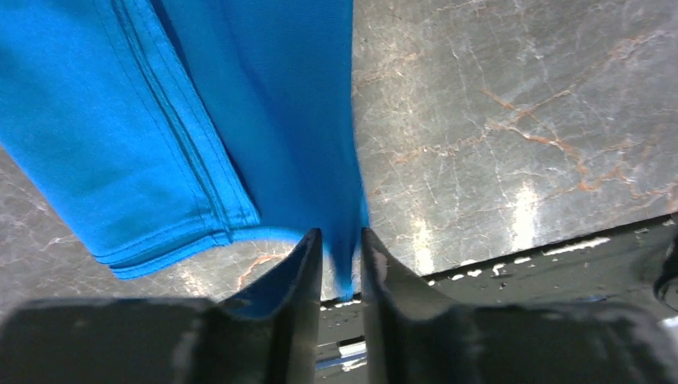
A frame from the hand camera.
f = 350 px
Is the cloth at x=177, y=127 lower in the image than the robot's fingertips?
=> no
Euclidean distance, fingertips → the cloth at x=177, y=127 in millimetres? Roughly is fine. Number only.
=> 88
